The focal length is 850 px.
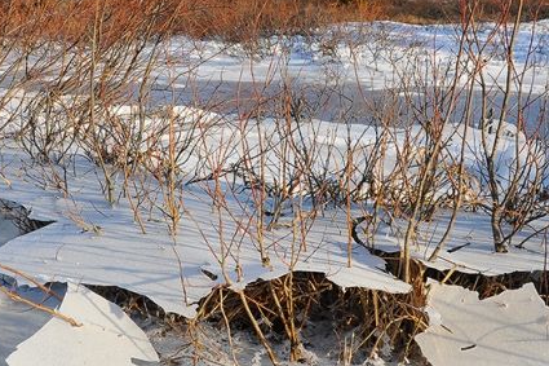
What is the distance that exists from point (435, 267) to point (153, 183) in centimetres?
152

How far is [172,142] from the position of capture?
10.8 ft

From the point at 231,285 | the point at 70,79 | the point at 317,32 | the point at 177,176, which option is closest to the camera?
the point at 231,285

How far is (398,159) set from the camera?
3506 millimetres

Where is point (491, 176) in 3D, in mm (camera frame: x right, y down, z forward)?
(859, -29, 3394)

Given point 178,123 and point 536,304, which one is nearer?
point 536,304

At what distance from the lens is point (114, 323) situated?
2887mm

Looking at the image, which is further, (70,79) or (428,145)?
(70,79)

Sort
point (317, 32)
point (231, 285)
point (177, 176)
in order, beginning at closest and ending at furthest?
point (231, 285) → point (177, 176) → point (317, 32)

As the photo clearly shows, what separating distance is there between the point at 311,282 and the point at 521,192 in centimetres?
125

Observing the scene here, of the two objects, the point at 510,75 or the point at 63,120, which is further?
the point at 63,120

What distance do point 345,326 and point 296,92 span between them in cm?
633

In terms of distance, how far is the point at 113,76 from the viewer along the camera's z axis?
4.99 meters

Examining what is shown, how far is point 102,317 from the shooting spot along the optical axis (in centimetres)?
288

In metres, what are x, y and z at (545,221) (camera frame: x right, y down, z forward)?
(1.24, 0.17, 3.93)

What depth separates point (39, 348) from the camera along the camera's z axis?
2.71m

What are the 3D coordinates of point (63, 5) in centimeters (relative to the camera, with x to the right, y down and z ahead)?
(-129, -108, 508)

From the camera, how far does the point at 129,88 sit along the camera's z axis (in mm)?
5157

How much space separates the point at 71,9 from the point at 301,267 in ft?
8.95

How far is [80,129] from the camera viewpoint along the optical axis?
456cm

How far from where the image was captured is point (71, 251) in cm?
324

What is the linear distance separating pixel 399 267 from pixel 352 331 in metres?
0.30

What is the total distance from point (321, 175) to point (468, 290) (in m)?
1.17
